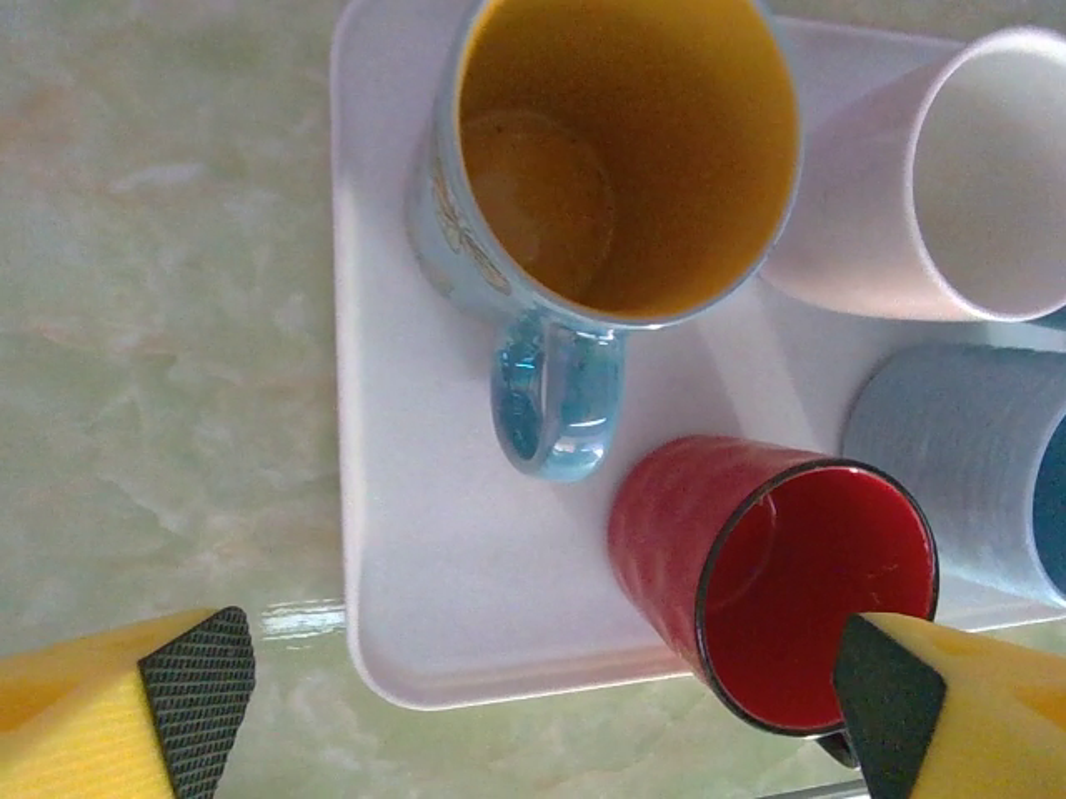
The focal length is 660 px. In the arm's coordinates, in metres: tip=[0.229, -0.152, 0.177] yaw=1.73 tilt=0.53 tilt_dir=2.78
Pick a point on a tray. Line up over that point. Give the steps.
Tray: at (425, 500)
Where the gripper would land: (426, 452)
Error right in the picture ≈ 0.000 m
Error up in the picture ≈ -0.019 m
Picture right, in the arm's axes = (cos(yaw), sin(yaw)) = (cos(1.73), sin(1.73)) = (-0.159, 0.987)
Picture up, in the arm's axes = (-sin(yaw), cos(yaw)) = (-0.987, -0.159)
Move = error right · picture right + error up · picture up = 0.000 · (-0.159, 0.987) + (-0.019) · (-0.987, -0.159) = (0.019, 0.003) m
New position = tip + move = (0.229, -0.152) + (0.019, 0.003) = (0.248, -0.149) m
Distance to move = √(0.019² + 0.003²) = 0.019 m
Lined up before the move (within 0.02 m)? 0.019 < 0.02, so yes
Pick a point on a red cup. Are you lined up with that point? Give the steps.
Red cup: at (783, 558)
Where the gripper would land: (426, 452)
Error right in the picture ≈ 0.145 m
Error up in the picture ≈ -0.046 m
Picture right, in the arm's axes = (cos(yaw), sin(yaw)) = (cos(1.73), sin(1.73)) = (-0.159, 0.987)
Picture up, in the arm's axes = (-sin(yaw), cos(yaw)) = (-0.987, -0.159)
Move = error right · picture right + error up · picture up = 0.145 · (-0.159, 0.987) + (-0.046) · (-0.987, -0.159) = (0.022, 0.150) m
New position = tip + move = (0.229, -0.152) + (0.022, 0.150) = (0.251, -0.002) m
Distance to move = √(0.022² + 0.150²) = 0.152 m
Lined up (within 0.02 m)? 0.152 ≥ 0.02, so no
